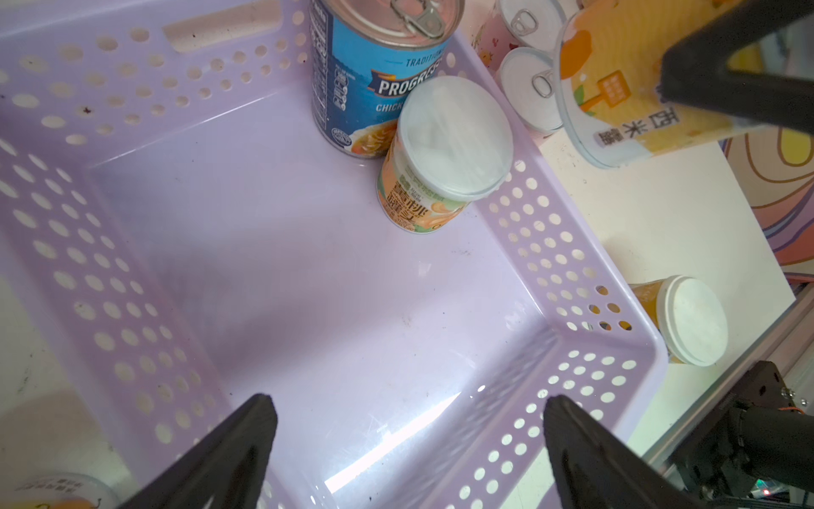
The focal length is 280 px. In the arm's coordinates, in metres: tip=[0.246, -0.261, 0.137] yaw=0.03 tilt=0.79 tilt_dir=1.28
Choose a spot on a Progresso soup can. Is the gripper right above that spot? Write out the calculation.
Progresso soup can: pixel (380, 41)
Going straight down, the gripper lands at: (357, 368)
Error right in the picture ≈ -0.012 m, after correcting for the viewing angle (in raw pixels, the point is right of the landing spot)
Error up in the picture ≈ 0.154 m
Picture right, in the arm's axes = (cos(yaw), sin(yaw)) = (cos(0.03), sin(0.03)) = (1.000, 0.030)
Picture up, in the arm's axes = (-sin(yaw), cos(yaw)) = (-0.030, 1.000)
Move = error right · picture right + error up · picture up = -0.012 · (1.000, 0.030) + 0.154 · (-0.030, 1.000) = (-0.017, 0.154) m
Goal = tip + move = (0.246, -0.261) + (-0.017, 0.154) = (0.229, -0.107) m
Distance to move = √((-0.017)² + 0.154²) = 0.155 m
Lined up (within 0.02 m)? 0.155 ≥ 0.02, so no
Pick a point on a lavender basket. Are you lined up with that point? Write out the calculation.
Lavender basket: pixel (213, 271)
Going straight down, the gripper lands at: (357, 368)
Error right in the picture ≈ -0.101 m
Error up in the picture ≈ 0.061 m
Picture right, in the arm's axes = (cos(yaw), sin(yaw)) = (cos(0.03), sin(0.03)) = (1.000, 0.030)
Picture up, in the arm's axes = (-sin(yaw), cos(yaw)) = (-0.030, 1.000)
Move = error right · picture right + error up · picture up = -0.101 · (1.000, 0.030) + 0.061 · (-0.030, 1.000) = (-0.103, 0.058) m
Goal = tip + move = (0.246, -0.261) + (-0.103, 0.058) = (0.143, -0.203) m
Distance to move = √((-0.103)² + 0.058²) = 0.118 m
Lined up (within 0.02 m)? 0.118 ≥ 0.02, so no
